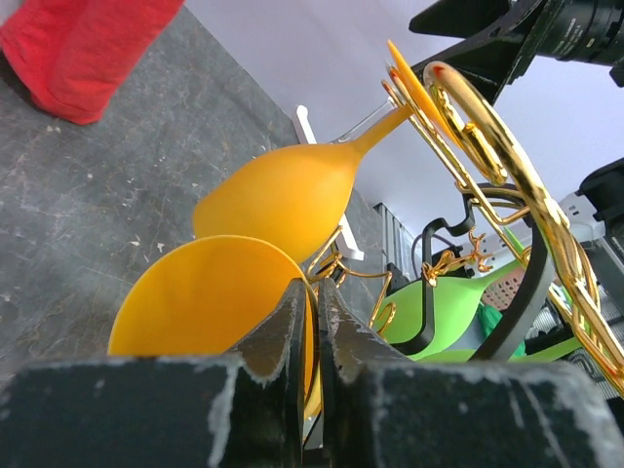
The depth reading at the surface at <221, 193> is 25.0cm.
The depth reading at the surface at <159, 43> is 56.2cm.
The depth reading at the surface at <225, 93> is 63.7cm.
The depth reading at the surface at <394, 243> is 86.6cm.
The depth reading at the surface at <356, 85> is 78.9cm.
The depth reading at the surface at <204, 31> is 70.3cm.
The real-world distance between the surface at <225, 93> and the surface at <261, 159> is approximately 44.5cm.
